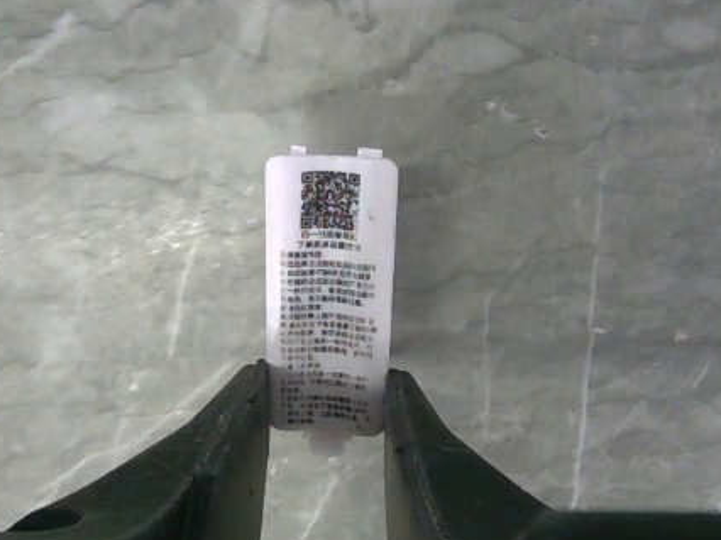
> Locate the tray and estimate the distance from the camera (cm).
I'd need a view that shows the tray, and this one doesn't.
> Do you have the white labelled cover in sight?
yes
